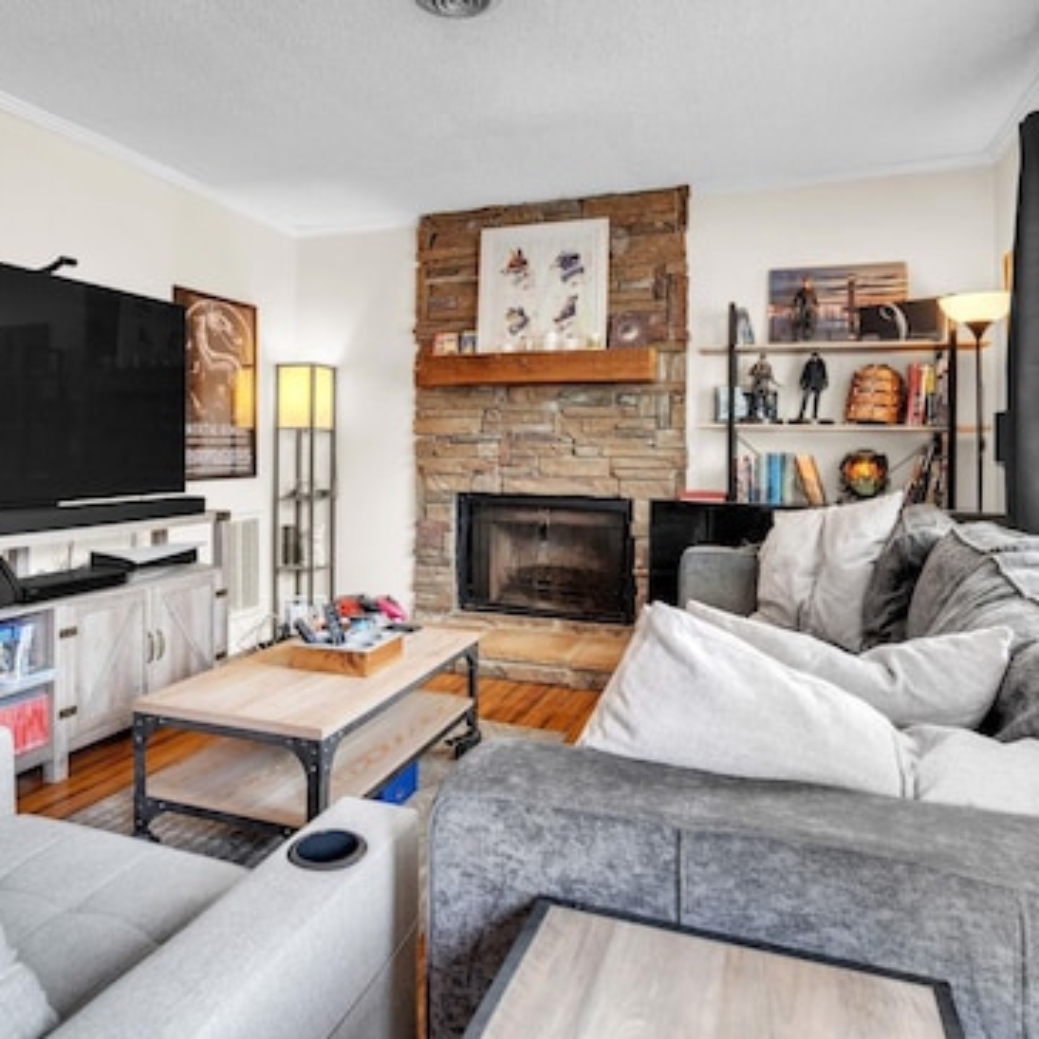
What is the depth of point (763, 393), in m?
3.85
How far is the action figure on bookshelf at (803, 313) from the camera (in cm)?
381.8
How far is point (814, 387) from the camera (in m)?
3.79
